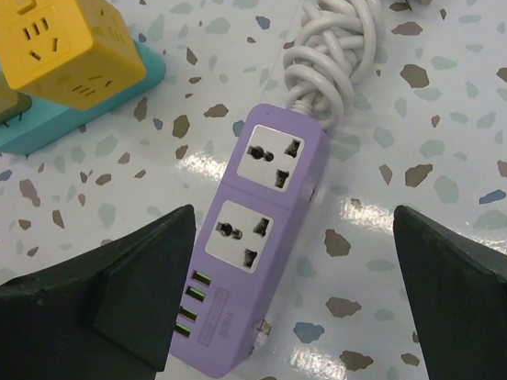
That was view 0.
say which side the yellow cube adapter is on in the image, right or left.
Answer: left
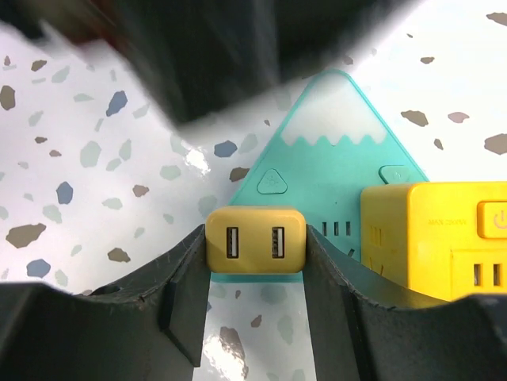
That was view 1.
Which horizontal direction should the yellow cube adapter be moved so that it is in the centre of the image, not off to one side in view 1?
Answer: left
